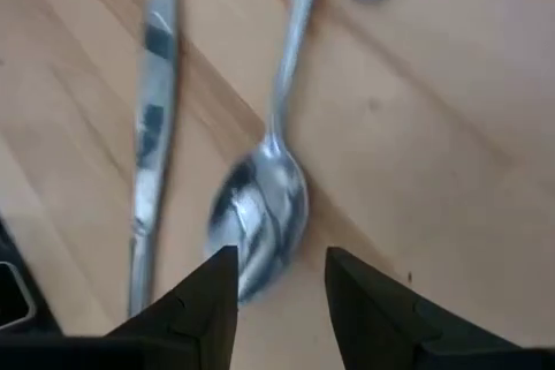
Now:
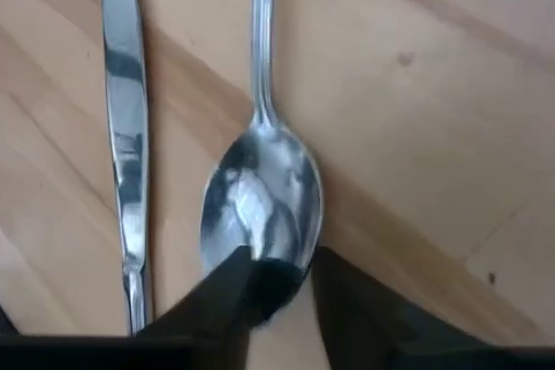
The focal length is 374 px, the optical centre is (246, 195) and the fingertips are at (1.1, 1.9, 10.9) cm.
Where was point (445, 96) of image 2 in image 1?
[397, 137]
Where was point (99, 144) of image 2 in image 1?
[128, 129]
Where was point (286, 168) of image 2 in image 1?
[282, 188]
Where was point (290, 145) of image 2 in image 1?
[289, 170]
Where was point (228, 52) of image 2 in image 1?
[251, 79]
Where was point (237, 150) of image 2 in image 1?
[247, 164]
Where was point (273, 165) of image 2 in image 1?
[273, 183]
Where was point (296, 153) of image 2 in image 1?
[292, 178]
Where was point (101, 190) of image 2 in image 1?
[123, 166]
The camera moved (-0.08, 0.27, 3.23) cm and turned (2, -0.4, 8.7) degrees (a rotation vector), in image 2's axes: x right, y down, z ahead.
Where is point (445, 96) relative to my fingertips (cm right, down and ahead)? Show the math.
In image 1: (397, 137)
Lens distortion: small
With the camera's turn undone = (397, 137) rotated by (-2, 0.4, -8.7) degrees = (390, 128)
Disparity in x = 390 − 445 = -55 px
Pixels from centre = 390 − 246 = 144 px
Depth = (focal length × move right − pixels from centre × move ahead) / disparity = (374 × (-0.08) − 144 × 3.23) / (-55) = (-29.92 − 465.12) / (-55) = -495.04 / (-55) = 9.0 cm
Right of the camera = (x − centre x) × depth / focal length = (445 − 246) × 9.0 / 374 = 4.8 cm
Down from the camera = (y − centre y) × depth / focal length = (96 − 195) × 9.0 / 374 = -2.4 cm
From the fingertips = (right, down, depth) − fingertips = (4.8, -2.4, 9.0) − (1.1, 1.9, 10.9) = (3.7, -4.3, -1.9) cm
Would the fingertips close on that exact spot? no
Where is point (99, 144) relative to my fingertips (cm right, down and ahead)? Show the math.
In image 1: (128, 129)
Lens distortion: small
With the camera's turn undone = (128, 129) rotated by (-2, 0.4, -8.7) degrees = (124, 161)
Disparity in x = 124 − 99 = 25 px
Pixels from centre = 124 − 246 = -122 px
Depth = (focal length × move right − pixels from centre × move ahead) / disparity = (374 × (-0.08) − (-122) × 3.23) / 25 = (-29.92 − (-394.06)) / 25 = 364.14 / 25 = 14.6 cm
Right of the camera = (x − centre x) × depth / focal length = (99 − 246) × 14.6 / 374 = -5.7 cm
Down from the camera = (y − centre y) × depth / focal length = (144 − 195) × 14.6 / 374 = -2.0 cm
From the fingertips = (right, down, depth) − fingertips = (-5.7, -2.0, 14.6) − (1.1, 1.9, 10.9) = (-6.8, -3.9, 3.7) cm
Would the fingertips close on that exact spot? no
